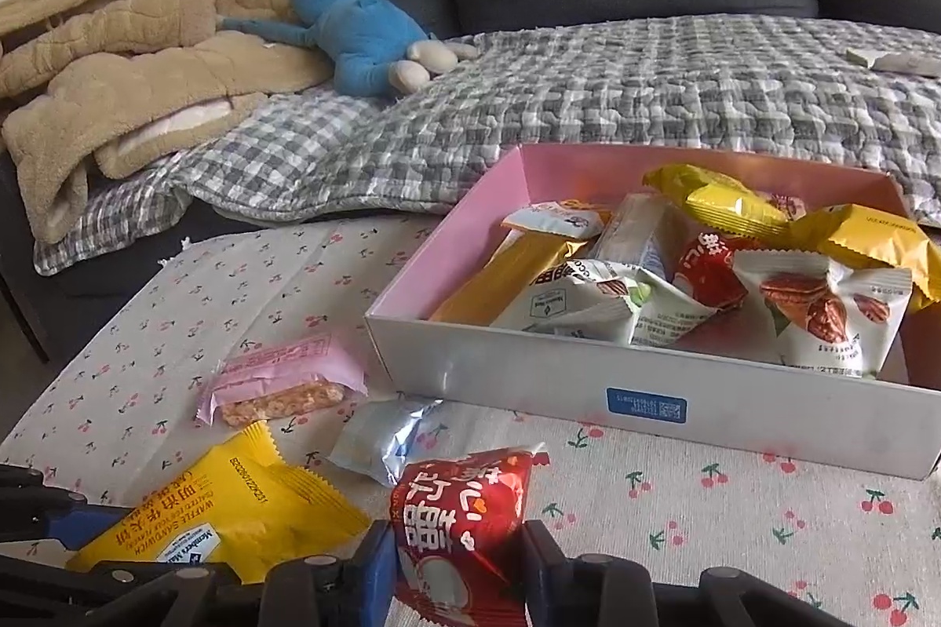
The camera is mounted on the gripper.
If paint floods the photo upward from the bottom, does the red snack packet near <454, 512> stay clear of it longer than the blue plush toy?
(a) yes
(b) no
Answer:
b
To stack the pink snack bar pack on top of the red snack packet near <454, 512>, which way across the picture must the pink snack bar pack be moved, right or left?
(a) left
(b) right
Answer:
b
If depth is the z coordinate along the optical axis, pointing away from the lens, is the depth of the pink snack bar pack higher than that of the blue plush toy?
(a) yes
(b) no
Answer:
b
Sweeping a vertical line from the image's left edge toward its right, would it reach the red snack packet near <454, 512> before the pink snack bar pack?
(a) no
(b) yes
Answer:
a
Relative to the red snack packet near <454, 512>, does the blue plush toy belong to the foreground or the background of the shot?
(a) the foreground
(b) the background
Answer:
b
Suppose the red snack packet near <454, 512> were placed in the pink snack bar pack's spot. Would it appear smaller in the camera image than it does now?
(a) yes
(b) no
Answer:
a
